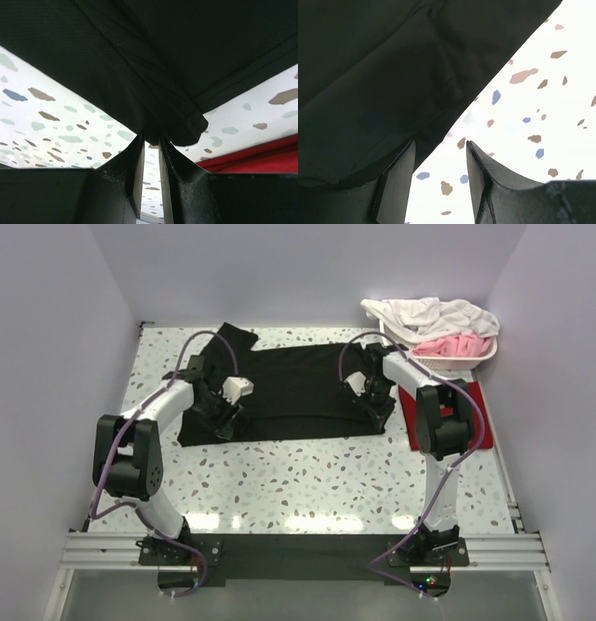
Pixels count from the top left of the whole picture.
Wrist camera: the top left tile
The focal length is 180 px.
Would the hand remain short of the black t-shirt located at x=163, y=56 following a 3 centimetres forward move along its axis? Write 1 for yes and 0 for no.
0
